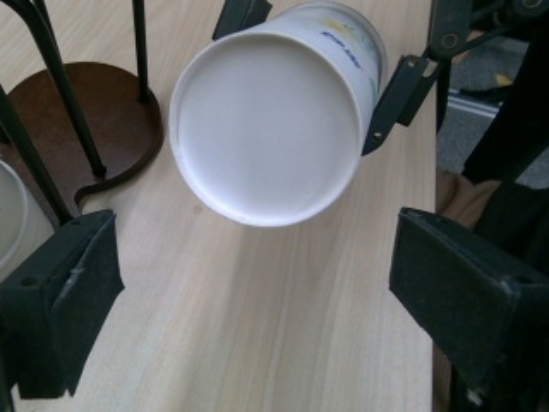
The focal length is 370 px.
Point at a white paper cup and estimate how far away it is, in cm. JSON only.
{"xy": [277, 95], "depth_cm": 9.7}
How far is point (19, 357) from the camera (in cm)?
6.4
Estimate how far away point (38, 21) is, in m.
0.14
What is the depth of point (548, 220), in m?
0.28
